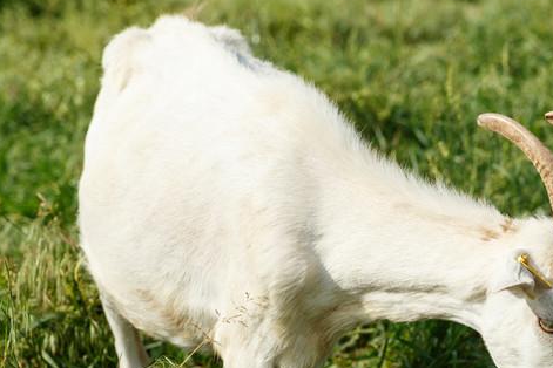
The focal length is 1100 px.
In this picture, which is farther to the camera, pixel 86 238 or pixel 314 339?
pixel 86 238

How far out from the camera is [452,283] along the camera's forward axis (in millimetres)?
3326

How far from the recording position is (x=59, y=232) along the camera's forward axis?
481cm

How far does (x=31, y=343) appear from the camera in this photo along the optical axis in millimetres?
4340

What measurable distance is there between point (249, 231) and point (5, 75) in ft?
13.5

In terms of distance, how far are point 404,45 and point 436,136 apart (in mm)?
1978

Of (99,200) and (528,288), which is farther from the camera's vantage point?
(99,200)

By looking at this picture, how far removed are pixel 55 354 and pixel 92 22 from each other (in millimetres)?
4048

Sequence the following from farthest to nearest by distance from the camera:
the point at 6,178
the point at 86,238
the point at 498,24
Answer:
1. the point at 498,24
2. the point at 6,178
3. the point at 86,238

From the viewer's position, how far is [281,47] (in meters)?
7.40

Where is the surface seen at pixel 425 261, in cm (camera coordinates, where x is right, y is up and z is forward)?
(46, -24, 337)

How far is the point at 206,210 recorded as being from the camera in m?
3.76

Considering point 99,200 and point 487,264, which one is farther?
point 99,200

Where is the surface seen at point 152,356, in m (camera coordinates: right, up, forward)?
(-0.53, -0.74, 4.68)

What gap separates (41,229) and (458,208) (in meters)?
2.17

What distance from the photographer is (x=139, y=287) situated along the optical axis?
405 centimetres

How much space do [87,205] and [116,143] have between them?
284 millimetres

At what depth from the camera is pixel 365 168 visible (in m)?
3.63

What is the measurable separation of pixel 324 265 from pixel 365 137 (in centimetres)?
252

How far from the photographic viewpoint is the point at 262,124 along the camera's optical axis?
149 inches

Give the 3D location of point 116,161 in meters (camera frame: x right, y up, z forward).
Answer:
(-0.60, 0.08, 4.17)

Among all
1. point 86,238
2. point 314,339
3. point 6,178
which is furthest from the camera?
point 6,178

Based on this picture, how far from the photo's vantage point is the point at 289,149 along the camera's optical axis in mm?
3671
